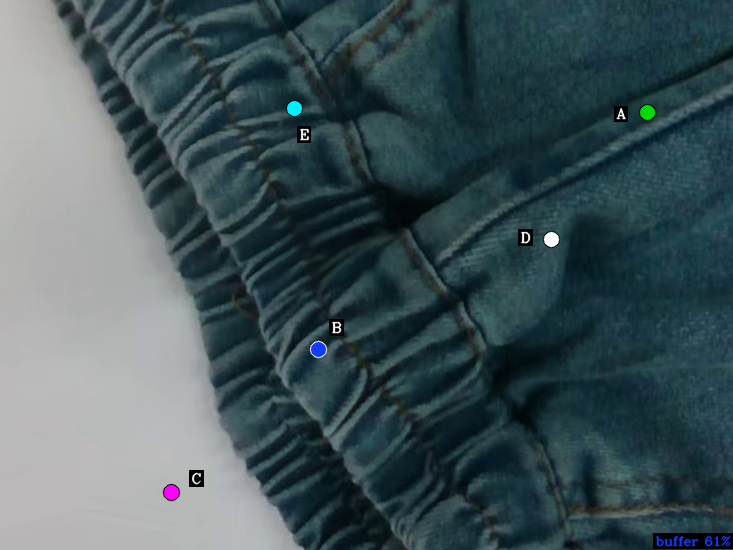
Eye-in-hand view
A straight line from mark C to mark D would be 120 mm long.
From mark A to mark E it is 88 mm.
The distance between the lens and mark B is 203 mm.
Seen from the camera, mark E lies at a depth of 209 mm.
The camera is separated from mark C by 221 mm.
